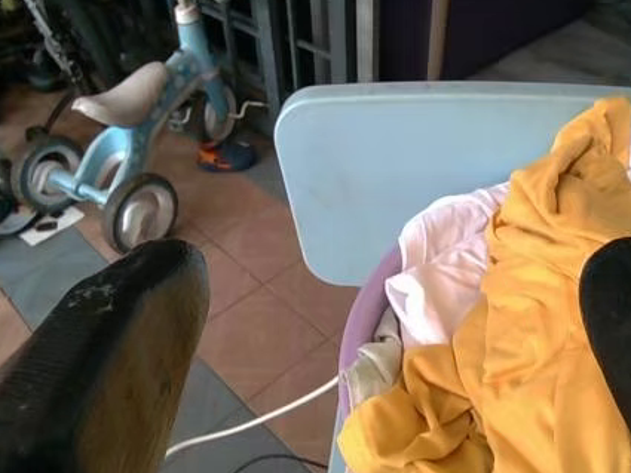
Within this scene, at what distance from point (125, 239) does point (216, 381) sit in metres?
0.347

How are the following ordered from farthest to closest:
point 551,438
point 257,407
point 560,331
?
point 257,407, point 560,331, point 551,438

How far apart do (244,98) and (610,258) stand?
4.867 feet

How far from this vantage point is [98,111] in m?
1.202

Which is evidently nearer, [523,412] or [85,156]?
[523,412]

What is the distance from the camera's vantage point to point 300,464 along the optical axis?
0.933 metres

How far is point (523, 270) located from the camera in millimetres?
322

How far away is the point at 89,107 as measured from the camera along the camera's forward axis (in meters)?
1.196

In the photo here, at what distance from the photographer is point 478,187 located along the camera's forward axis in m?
0.477

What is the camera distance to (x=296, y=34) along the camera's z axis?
1.333 meters

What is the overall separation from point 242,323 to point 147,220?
0.294 m

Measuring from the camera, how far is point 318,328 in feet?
3.612

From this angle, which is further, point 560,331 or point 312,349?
point 312,349

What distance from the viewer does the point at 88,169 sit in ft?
4.278

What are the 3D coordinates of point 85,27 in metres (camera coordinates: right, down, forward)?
(-0.509, -0.465, 1.385)

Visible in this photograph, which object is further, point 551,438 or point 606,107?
point 606,107

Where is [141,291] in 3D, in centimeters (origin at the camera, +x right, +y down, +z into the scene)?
(-2.2, 0.7, 7.8)

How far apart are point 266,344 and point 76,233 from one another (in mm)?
525

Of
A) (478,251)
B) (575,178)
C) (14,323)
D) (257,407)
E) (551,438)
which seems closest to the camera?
(551,438)

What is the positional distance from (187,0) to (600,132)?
1143mm

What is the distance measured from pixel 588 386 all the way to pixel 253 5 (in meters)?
1.286

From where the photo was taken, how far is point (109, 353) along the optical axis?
2.66 inches

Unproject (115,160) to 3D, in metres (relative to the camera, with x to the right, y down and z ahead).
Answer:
(-0.427, -0.162, 1.331)
